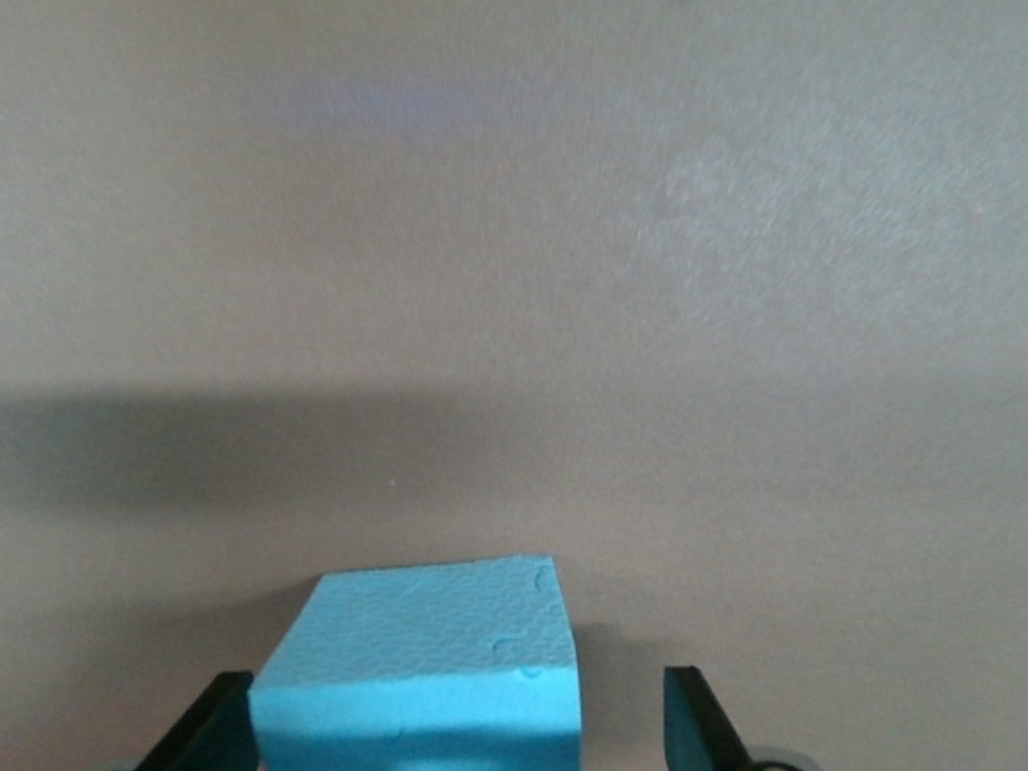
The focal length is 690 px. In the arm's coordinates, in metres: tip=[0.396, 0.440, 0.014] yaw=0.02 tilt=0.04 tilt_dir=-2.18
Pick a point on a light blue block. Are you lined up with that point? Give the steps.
Light blue block: at (424, 709)
Where the gripper would land: (462, 677)
Error right in the picture: about -0.004 m
Error up in the picture: about 0.016 m (measured parallel to the ground, though from here the point appears below the landing spot)
Picture right, in the arm's axes = (cos(yaw), sin(yaw)) = (cos(0.02), sin(0.02)) = (1.000, 0.020)
Picture up, in the arm's axes = (-sin(yaw), cos(yaw)) = (-0.020, 1.000)
Move = error right * picture right + error up * picture up = -0.004 * (1.000, 0.020) + 0.016 * (-0.020, 1.000) = (-0.004, 0.016) m
New position = tip + move = (0.396, 0.440) + (-0.004, 0.016) = (0.392, 0.456) m
Length of the move = sqrt((-0.004)^2 + 0.016^2) = 0.016 m
Lined up (within 0.02 m)? 0.016 < 0.02, so yes
